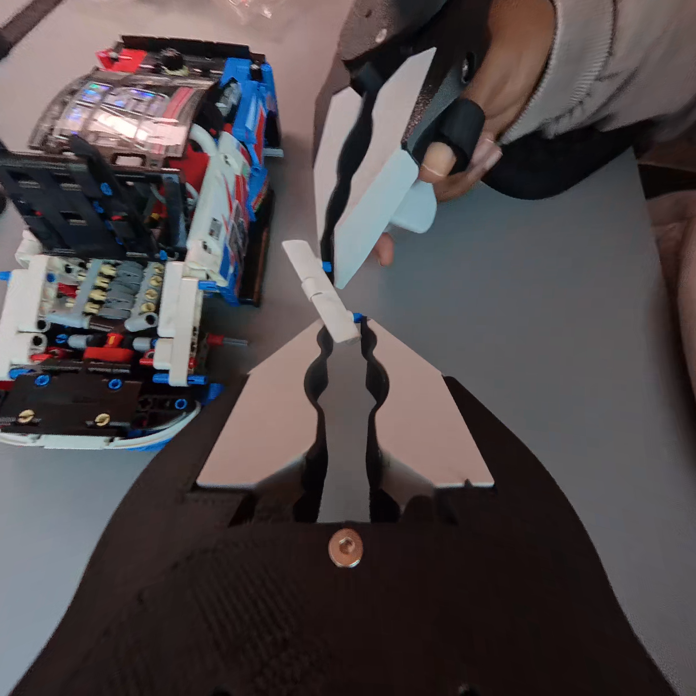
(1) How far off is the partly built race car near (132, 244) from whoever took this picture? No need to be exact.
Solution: 14 centimeters
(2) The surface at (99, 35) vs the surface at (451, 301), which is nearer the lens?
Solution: the surface at (451, 301)
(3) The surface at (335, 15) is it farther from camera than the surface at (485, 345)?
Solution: yes
